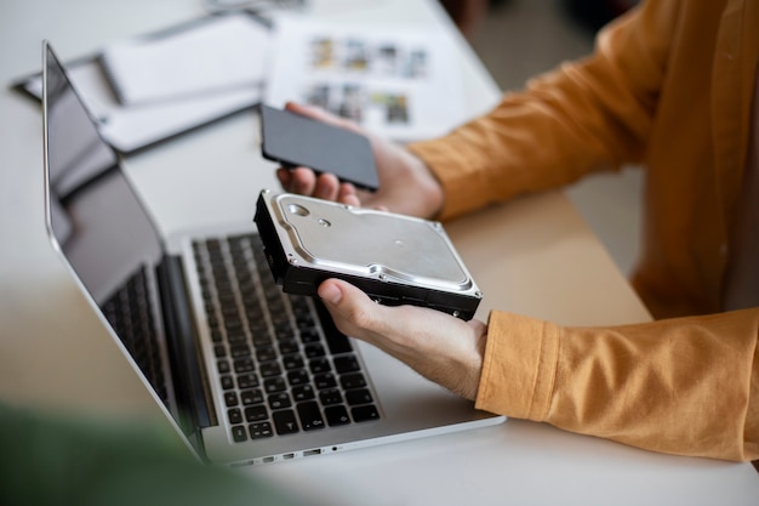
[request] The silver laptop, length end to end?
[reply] 31.2 centimeters
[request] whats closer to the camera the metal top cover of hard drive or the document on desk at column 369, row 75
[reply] the metal top cover of hard drive
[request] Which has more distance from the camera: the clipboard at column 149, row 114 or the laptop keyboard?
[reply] the clipboard
